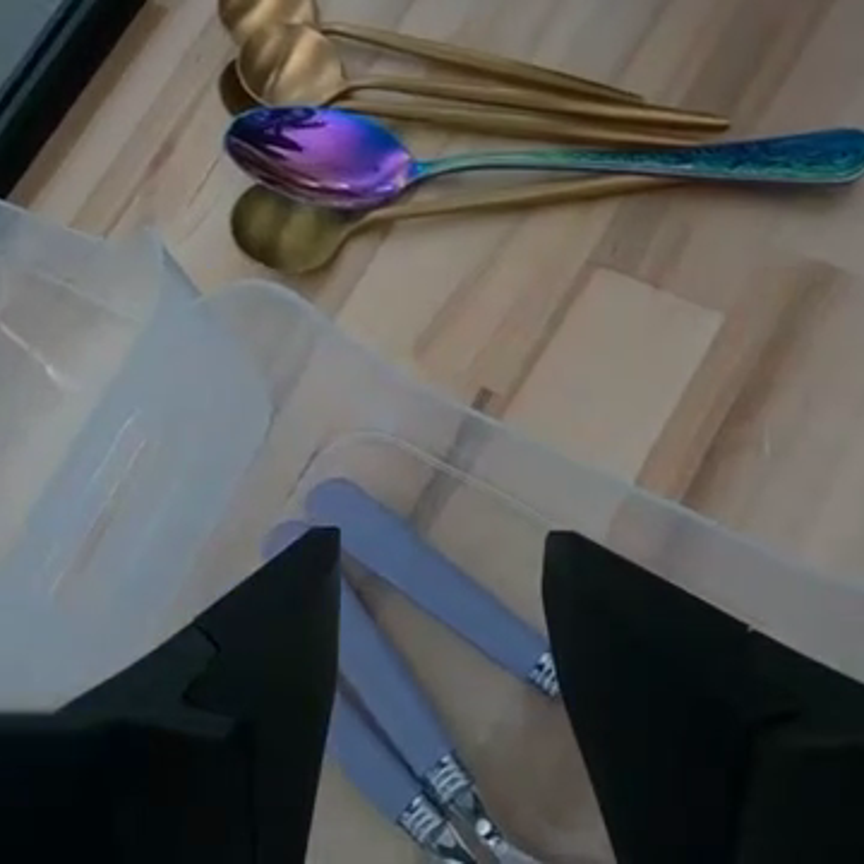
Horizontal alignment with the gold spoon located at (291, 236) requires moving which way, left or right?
left
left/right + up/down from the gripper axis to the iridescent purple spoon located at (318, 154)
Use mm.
34 millimetres left, 56 millimetres up
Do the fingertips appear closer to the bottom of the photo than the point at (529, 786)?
no
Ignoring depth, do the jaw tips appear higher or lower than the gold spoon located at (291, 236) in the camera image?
lower
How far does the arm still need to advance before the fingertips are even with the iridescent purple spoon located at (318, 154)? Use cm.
approximately 18.7 centimetres
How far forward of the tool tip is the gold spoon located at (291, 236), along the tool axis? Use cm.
approximately 18.2 centimetres
